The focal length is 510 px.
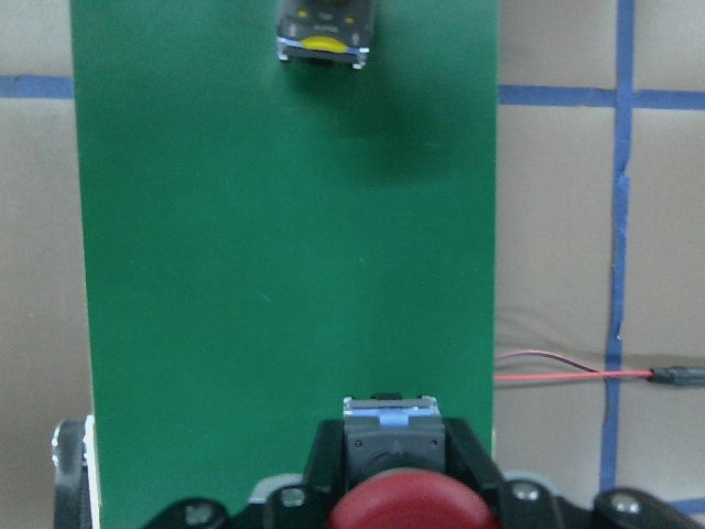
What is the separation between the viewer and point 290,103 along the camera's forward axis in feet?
0.579

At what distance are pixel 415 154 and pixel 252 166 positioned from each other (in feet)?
0.189

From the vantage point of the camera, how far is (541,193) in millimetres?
266

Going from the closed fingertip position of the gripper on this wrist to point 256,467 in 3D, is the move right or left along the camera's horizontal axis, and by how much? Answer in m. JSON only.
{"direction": "left", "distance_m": 0.048}

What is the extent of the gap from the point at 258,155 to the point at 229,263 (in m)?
0.039

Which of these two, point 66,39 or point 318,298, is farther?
point 66,39

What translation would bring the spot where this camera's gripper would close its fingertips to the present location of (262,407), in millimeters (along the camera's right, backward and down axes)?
(-45, -24, -7)

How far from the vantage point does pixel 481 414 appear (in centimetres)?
19.5

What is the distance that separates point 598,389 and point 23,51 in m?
0.332

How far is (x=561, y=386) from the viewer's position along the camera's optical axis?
278 millimetres

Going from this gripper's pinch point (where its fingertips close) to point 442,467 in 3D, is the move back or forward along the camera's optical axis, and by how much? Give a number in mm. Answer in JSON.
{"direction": "back", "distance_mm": 18}

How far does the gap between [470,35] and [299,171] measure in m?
0.078

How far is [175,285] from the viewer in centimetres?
17.6

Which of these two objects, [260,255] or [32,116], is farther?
[32,116]

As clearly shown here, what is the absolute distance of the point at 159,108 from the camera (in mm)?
171

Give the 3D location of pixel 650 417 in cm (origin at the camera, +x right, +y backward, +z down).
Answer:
(16.6, -28.5, 8.5)

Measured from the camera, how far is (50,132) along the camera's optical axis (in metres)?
0.234

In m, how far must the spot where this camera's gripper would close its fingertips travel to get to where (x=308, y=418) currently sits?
0.040

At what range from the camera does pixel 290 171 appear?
17.8 centimetres

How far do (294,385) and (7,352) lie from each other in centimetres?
15.3

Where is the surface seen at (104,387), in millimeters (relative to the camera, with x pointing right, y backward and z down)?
(-86, -176, 42)

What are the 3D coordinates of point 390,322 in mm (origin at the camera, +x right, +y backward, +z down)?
(13, -188, 21)

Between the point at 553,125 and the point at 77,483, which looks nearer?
the point at 77,483

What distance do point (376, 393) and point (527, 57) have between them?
0.608 feet

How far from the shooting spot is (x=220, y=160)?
0.175 meters

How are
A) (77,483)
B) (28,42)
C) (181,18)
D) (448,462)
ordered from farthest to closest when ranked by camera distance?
(28,42)
(77,483)
(181,18)
(448,462)

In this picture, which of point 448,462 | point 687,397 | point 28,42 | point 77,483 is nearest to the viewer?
point 448,462
